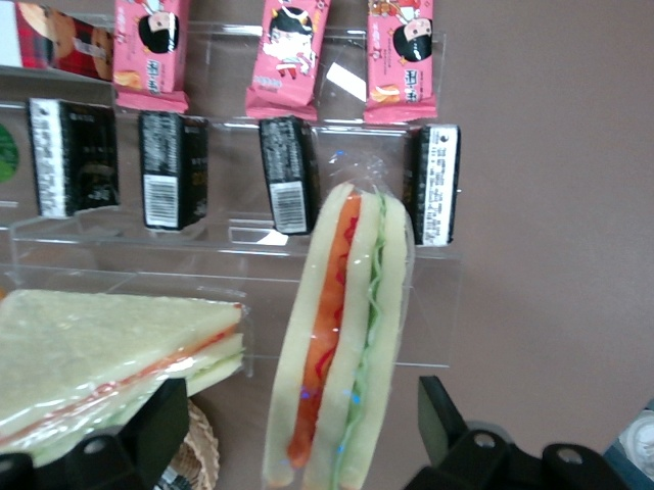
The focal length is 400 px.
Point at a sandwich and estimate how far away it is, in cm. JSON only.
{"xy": [341, 337], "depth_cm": 18.3}
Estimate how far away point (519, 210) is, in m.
0.383
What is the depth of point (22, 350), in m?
0.203
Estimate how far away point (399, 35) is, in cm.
29.3
